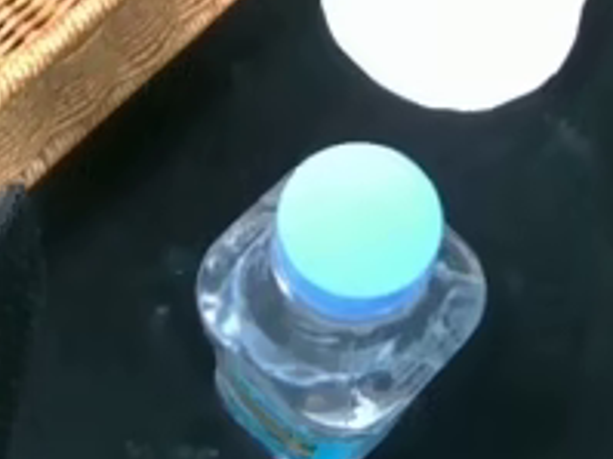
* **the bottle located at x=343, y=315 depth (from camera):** 7.5 in
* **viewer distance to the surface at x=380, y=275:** 7.2 in
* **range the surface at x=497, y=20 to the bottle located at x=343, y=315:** 7.8 in
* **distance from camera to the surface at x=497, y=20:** 14.0 in
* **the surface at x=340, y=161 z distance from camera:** 7.4 in
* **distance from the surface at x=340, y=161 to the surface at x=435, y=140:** 7.5 in
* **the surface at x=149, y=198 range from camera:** 14.1 in
